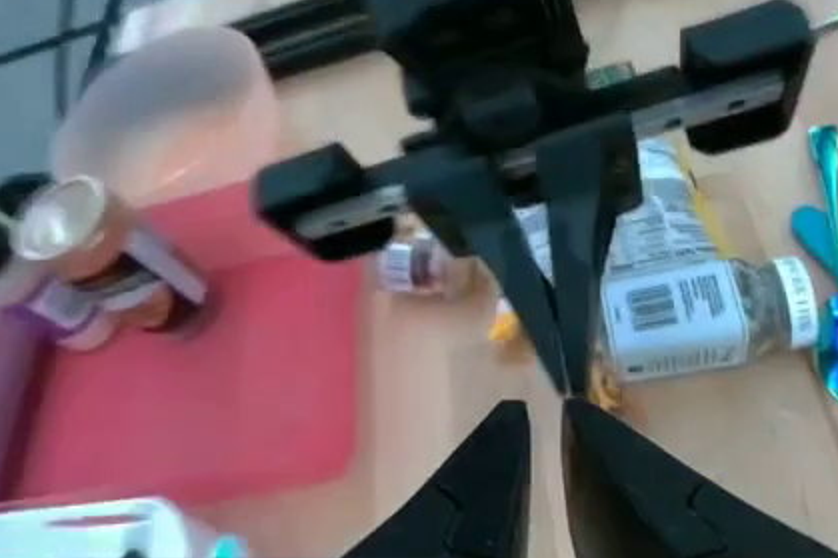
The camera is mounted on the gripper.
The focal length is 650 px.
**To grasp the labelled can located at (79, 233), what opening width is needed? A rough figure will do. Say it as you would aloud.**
five centimetres

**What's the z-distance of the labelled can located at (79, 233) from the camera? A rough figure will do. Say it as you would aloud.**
thirty-five centimetres

